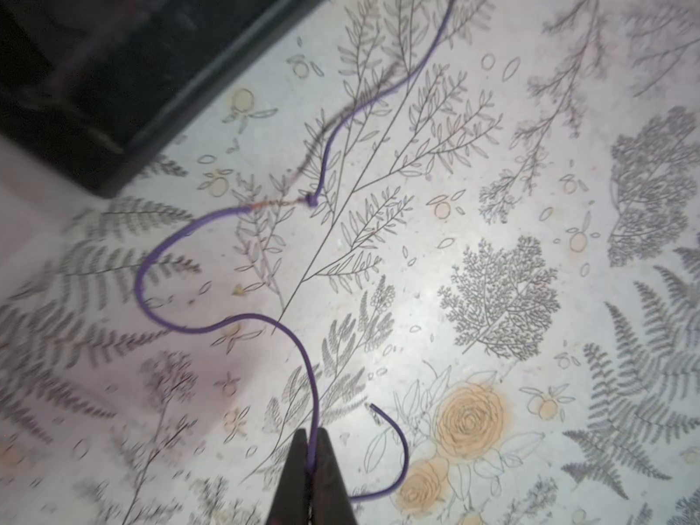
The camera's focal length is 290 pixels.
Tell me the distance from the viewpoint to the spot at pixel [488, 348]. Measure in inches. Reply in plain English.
Looking through the camera, the spot at pixel [488, 348] is about 5.8 in away.
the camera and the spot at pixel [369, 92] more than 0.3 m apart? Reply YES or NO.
NO
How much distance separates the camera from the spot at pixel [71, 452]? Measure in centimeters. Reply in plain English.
The spot at pixel [71, 452] lies at roughly 10.7 cm from the camera.
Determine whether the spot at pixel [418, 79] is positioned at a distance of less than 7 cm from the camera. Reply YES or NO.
NO
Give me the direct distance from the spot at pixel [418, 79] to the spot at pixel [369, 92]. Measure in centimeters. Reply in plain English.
Measured point to point, the spot at pixel [418, 79] and the spot at pixel [369, 92] are 2.1 cm apart.
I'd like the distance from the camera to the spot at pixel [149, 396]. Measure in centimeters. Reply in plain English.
From the viewpoint of this photo, the spot at pixel [149, 396] is 11.3 cm away.
